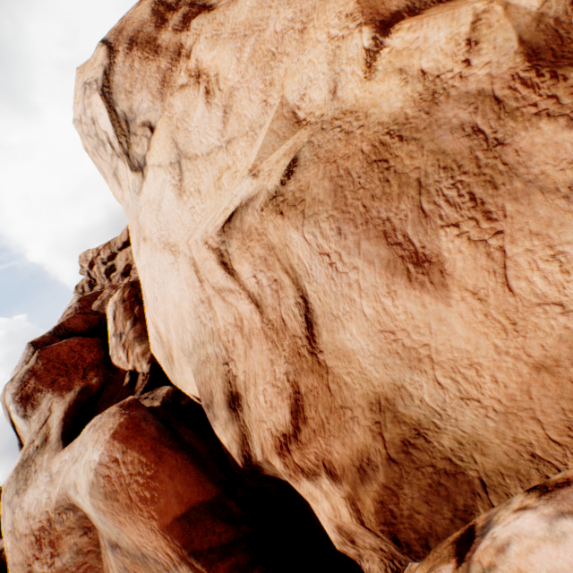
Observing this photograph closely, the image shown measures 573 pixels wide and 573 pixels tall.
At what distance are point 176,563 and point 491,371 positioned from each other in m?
4.44

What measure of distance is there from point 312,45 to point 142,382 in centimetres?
843

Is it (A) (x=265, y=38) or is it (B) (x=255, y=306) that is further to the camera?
(A) (x=265, y=38)

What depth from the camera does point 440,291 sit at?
7.75ft

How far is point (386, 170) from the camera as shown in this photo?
268 centimetres

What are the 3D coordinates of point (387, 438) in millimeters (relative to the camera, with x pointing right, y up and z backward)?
(984, -1483, -2799)

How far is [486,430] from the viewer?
2.38 meters

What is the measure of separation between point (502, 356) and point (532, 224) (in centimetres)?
100

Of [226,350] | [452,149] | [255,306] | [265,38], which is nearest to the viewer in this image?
[452,149]

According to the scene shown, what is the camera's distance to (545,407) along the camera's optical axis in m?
2.13

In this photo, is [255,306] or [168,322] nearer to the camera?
[255,306]

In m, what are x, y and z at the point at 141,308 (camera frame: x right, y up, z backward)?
(-4.58, -0.69, -9.07)

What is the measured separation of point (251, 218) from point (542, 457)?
134 inches

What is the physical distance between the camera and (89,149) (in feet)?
30.2

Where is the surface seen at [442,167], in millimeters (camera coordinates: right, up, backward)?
(1343, 1020, -2463)

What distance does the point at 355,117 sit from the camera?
10.3 feet

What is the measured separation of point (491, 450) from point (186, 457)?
383cm

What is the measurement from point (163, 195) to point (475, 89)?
17.6ft

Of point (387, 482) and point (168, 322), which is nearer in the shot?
point (387, 482)

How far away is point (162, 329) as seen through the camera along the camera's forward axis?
18.8ft

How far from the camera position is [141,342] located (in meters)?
8.77

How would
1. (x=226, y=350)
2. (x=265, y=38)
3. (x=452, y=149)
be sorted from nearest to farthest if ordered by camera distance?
1. (x=452, y=149)
2. (x=226, y=350)
3. (x=265, y=38)

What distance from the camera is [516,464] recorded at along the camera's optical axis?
93.0 inches
